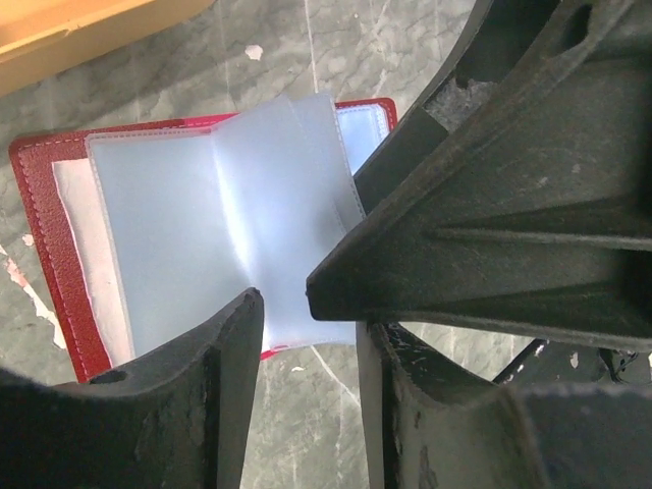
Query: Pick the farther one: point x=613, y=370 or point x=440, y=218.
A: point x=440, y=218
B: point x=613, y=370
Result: B: point x=613, y=370
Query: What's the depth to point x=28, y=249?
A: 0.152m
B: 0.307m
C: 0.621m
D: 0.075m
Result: A: 0.152m
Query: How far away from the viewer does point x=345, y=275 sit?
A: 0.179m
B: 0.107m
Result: B: 0.107m
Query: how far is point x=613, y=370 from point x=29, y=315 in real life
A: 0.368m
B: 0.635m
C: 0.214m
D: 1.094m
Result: A: 0.368m
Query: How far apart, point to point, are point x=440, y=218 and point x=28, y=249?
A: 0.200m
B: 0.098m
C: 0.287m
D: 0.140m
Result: D: 0.140m
